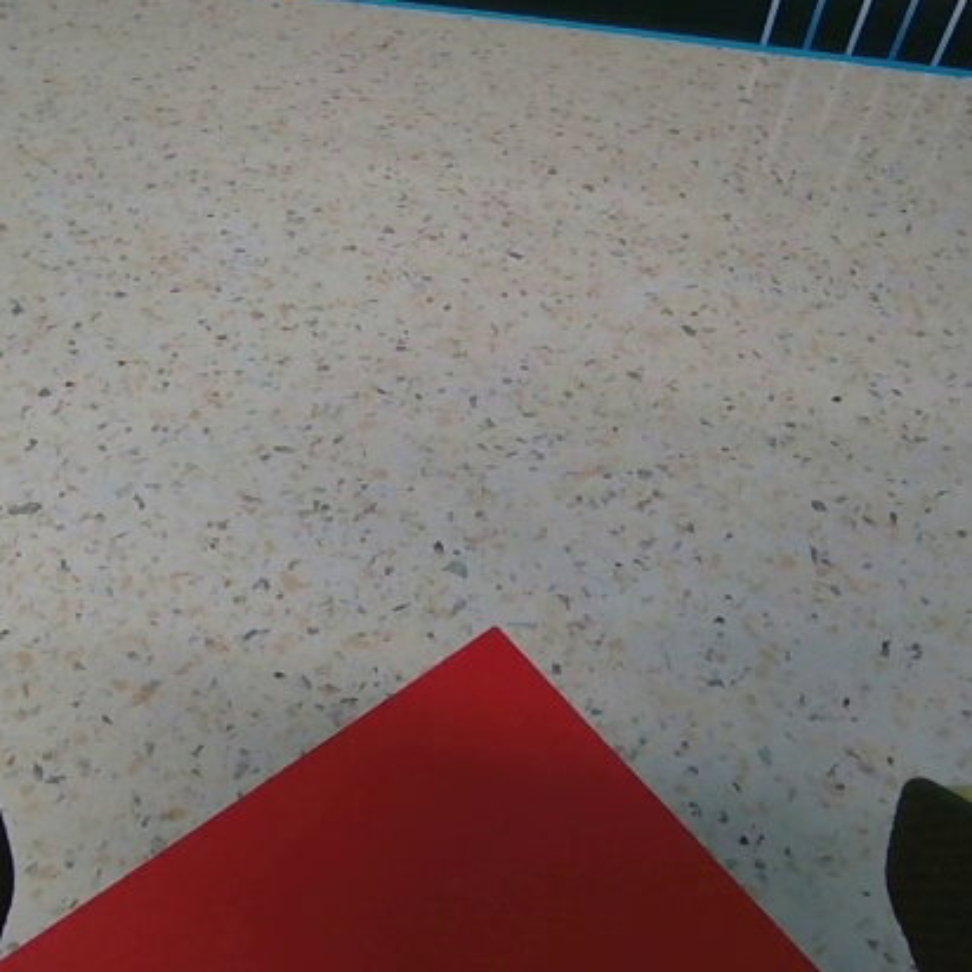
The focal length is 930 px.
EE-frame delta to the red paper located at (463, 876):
0.003 m right; 0.064 m down; 0.050 m forward
